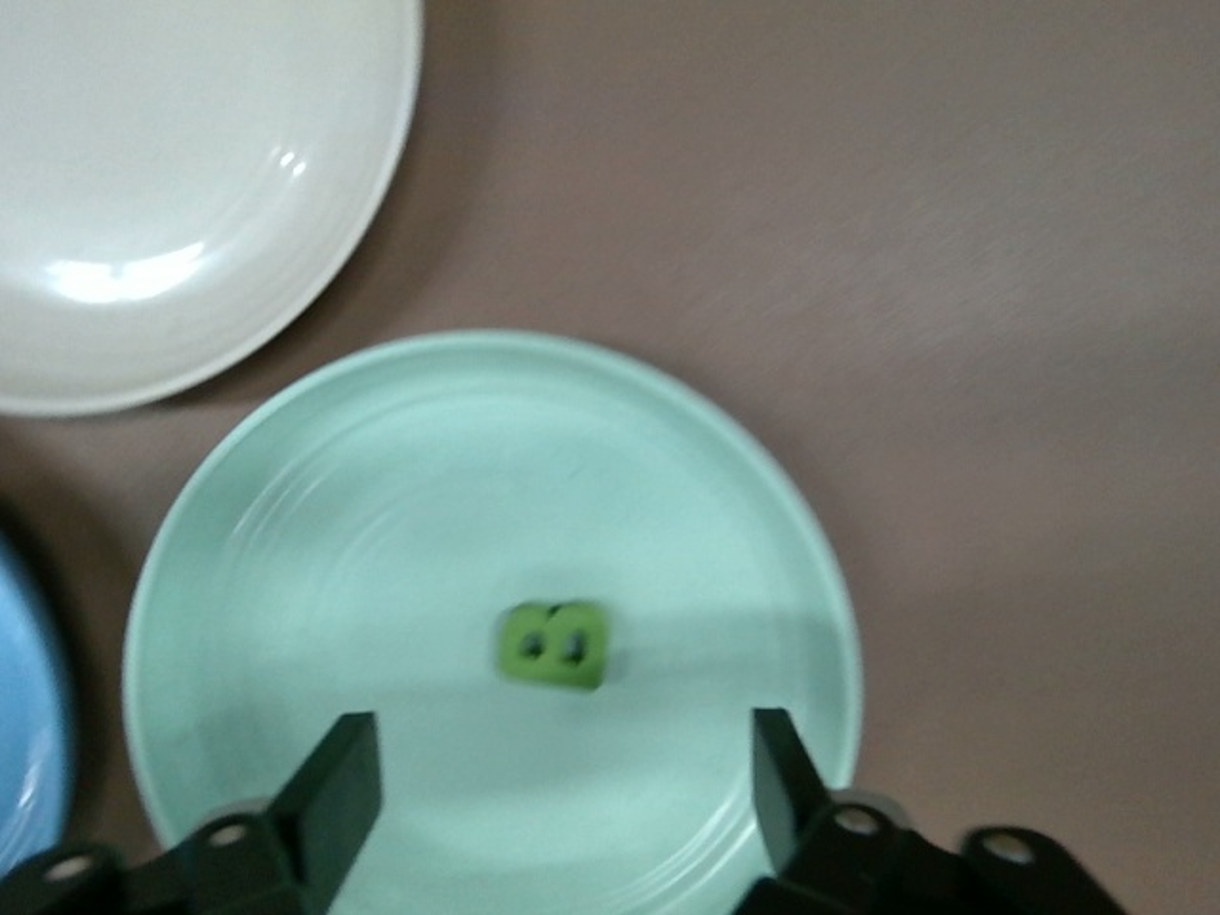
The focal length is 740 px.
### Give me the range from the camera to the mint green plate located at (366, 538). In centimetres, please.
About 22.0 centimetres.

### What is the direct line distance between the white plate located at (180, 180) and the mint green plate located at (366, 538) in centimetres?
About 11.8 centimetres.

